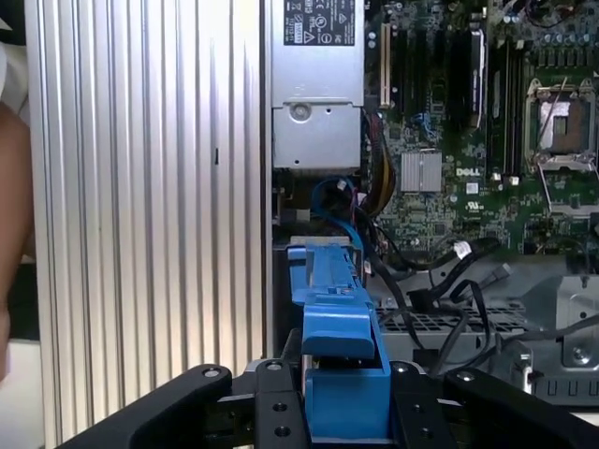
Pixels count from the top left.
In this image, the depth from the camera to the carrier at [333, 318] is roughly 112 millimeters.
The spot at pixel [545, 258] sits 424 millimeters from the camera.
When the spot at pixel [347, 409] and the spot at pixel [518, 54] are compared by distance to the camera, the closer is the spot at pixel [347, 409].
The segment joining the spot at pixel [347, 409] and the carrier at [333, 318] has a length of 25 millimeters.
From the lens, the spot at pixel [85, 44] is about 427 millimeters away.
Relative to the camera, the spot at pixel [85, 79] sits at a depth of 429 millimeters.
